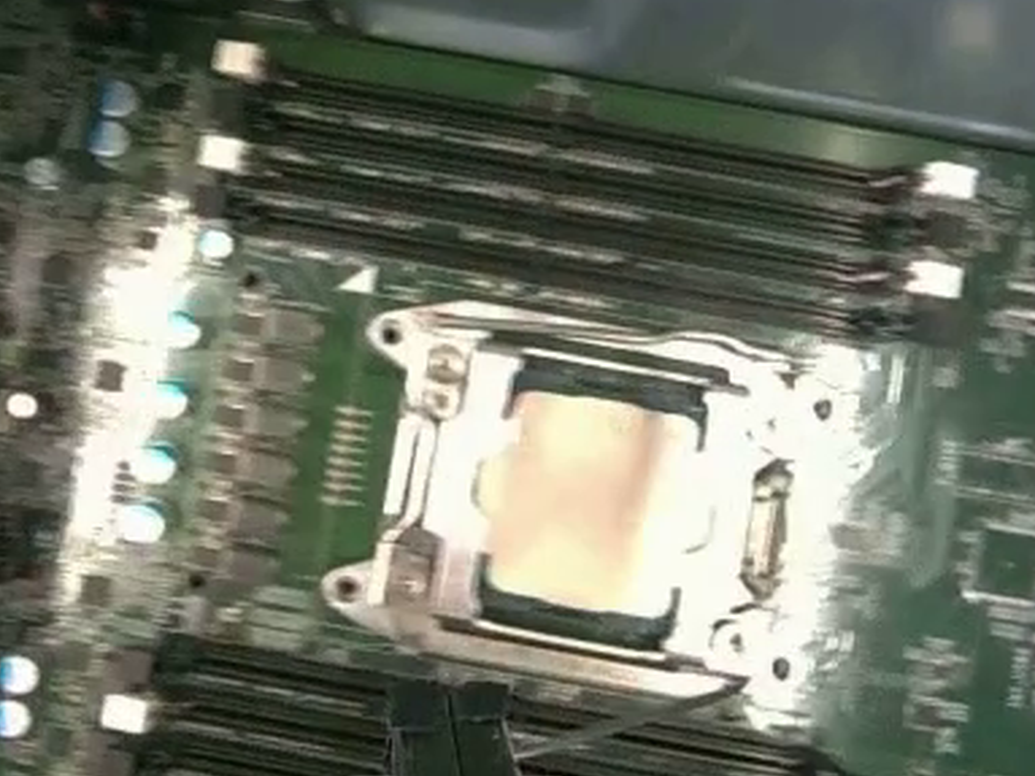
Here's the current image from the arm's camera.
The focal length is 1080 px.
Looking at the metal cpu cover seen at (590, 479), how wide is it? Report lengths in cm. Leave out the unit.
8.3
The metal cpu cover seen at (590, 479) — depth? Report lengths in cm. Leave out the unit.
22.3
